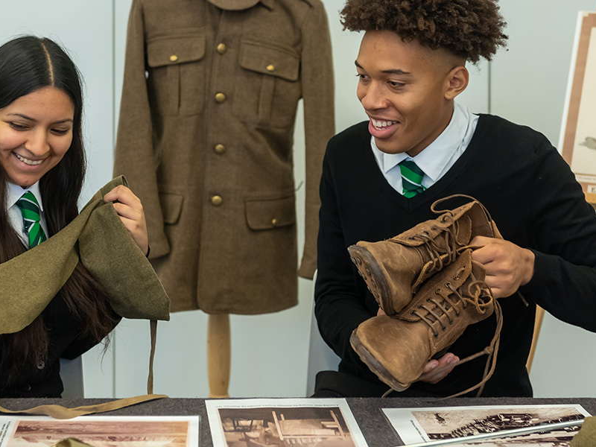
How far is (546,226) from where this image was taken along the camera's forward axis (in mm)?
1465

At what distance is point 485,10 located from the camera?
140 cm

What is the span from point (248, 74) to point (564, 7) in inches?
49.4

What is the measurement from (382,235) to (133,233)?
0.49 m

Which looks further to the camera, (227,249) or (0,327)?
(227,249)

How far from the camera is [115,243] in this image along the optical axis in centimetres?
131

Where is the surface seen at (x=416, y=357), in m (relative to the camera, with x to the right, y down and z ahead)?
(0.18, 0.21, 1.14)

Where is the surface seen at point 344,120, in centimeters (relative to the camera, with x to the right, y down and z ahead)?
(17, -38, 272)

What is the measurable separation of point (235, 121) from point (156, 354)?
3.73 feet

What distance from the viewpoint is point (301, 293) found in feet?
9.29

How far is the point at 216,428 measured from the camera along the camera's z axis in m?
1.10

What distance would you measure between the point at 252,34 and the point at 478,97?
3.17ft

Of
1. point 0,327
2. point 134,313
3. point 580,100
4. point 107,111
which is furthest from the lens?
point 107,111

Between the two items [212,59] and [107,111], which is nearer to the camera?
[212,59]

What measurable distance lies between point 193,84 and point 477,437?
1391 millimetres

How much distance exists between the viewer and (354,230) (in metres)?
1.53

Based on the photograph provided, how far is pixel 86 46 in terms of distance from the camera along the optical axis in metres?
2.58

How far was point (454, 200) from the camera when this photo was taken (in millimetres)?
1447

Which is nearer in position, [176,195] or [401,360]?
[401,360]

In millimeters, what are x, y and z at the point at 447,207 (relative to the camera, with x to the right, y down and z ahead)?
(293, -31, 1457)

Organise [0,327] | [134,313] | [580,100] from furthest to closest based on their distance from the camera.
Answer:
[580,100], [134,313], [0,327]

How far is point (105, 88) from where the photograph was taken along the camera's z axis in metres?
2.59

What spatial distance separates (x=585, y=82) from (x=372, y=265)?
128 cm
